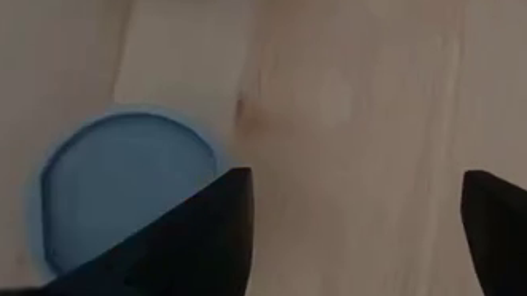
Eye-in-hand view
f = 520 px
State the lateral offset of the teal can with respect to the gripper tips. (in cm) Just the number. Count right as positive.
-7
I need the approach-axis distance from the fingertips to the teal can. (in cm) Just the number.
5
